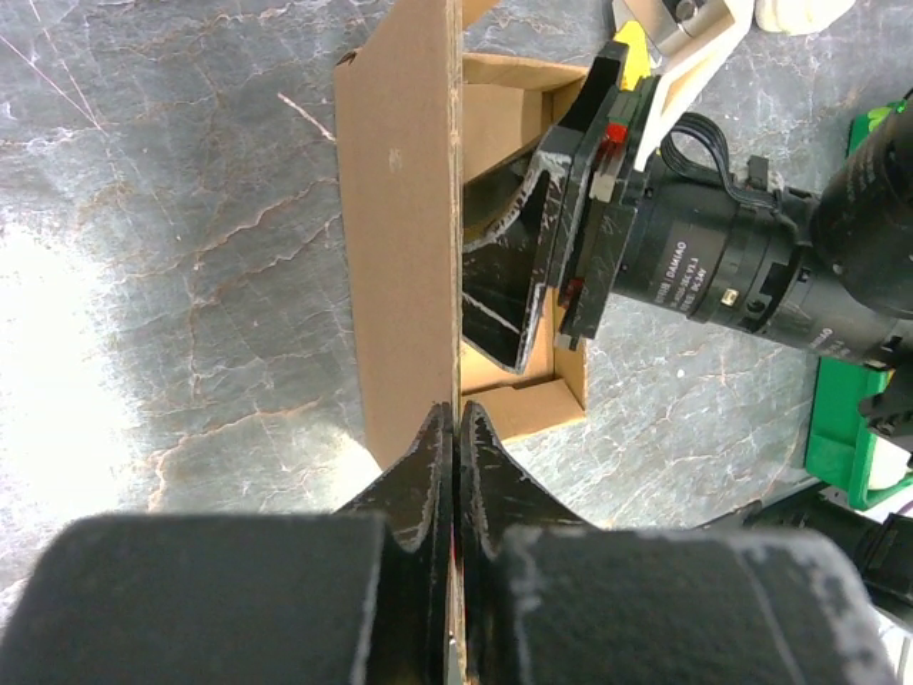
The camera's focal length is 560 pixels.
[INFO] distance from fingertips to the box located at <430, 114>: 7.6 centimeters
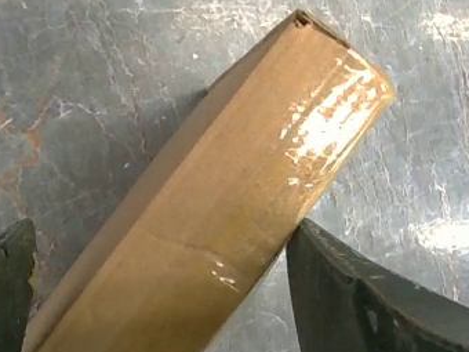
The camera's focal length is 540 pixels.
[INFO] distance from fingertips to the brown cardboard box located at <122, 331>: 3.0 centimeters
